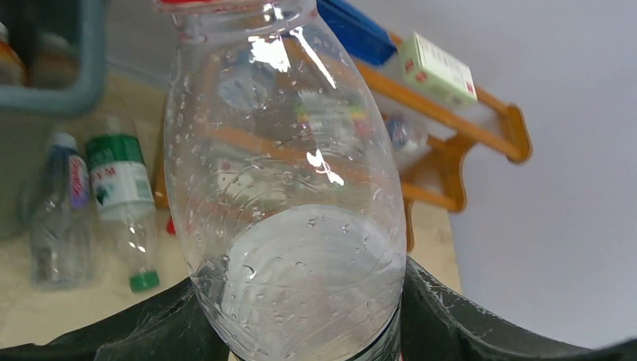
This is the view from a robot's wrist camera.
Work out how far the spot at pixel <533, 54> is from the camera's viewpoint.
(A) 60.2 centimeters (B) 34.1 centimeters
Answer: A
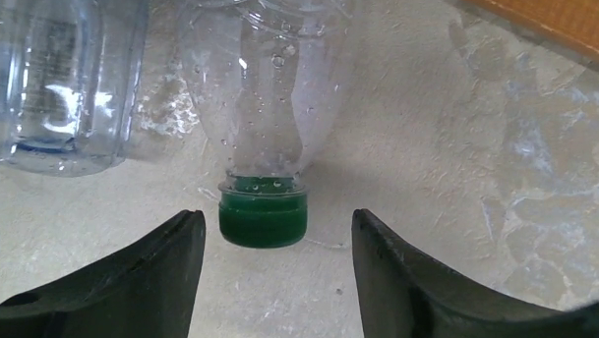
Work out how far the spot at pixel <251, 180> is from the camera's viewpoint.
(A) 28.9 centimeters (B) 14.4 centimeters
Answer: B
